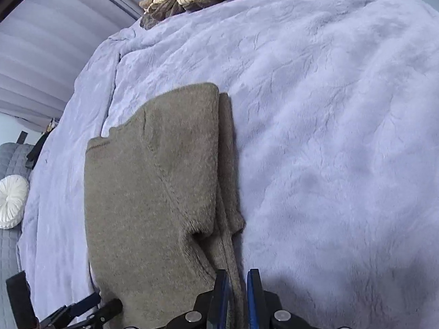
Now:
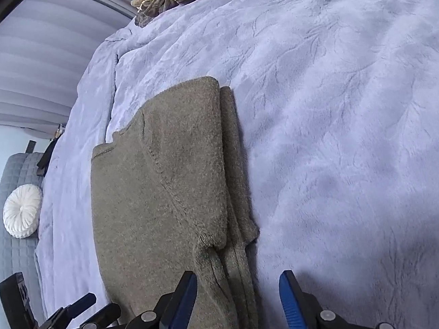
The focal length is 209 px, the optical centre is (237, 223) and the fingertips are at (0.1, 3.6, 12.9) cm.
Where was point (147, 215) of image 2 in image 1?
[141, 205]
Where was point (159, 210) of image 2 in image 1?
[154, 201]
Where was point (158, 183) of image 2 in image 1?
[155, 176]
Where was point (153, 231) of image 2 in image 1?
[146, 220]
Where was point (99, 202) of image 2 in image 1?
[93, 193]
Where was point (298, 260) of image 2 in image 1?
[281, 248]
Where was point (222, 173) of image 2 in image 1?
[215, 168]
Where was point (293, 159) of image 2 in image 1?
[280, 159]
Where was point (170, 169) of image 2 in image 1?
[168, 162]
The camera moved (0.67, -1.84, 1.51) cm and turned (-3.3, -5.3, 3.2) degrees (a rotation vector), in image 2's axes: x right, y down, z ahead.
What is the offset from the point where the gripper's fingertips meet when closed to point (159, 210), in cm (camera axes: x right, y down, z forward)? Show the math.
Same point in image 1: (154, 201)
Lens distortion: too large to triangulate
Estimated depth ≈ 18.1 cm
Right of the camera ≈ -7.2 cm
Down from the camera ≈ -1.2 cm
Offset = (right, down, depth) − fingertips = (-7.2, -1.2, 18.1) − (0.1, 3.6, 12.9) = (-7.3, -4.8, 5.2) cm
Between the fingers? no
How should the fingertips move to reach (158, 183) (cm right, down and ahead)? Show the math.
Same point in image 1: (155, 176)
Lens distortion: too large to triangulate
Estimated depth ≈ 18.5 cm
Right of the camera ≈ -7.5 cm
Down from the camera ≈ -3.8 cm
Offset = (right, down, depth) − fingertips = (-7.5, -3.8, 18.5) − (0.1, 3.6, 12.9) = (-7.6, -7.4, 5.6) cm
Between the fingers? no
